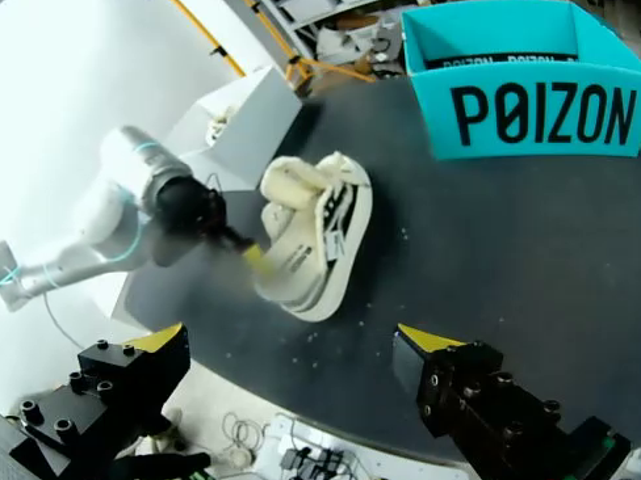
**Question:** Can you tell how far pixel [355, 55] is from the camera?
**Answer:** 82.9 inches

**Question:** Can you tell how far pixel [346, 259] is from the camera?
**Answer:** 14.3 inches

**Question:** Can you tell how far pixel [514, 211] is from the camera?
**Answer:** 11.6 inches

**Question:** Can you tell how far pixel [103, 282] is from the camera?
**Answer:** 45.4 inches

**Question:** Can you tell how far pixel [162, 193] is from the camera?
**Answer:** 12.7 inches

**Question:** Can you tell how far pixel [99, 138] is from the camera?
**Answer:** 45.2 inches

**Question:** Let me know the depth of pixel [134, 92].
**Answer:** 50.2 inches

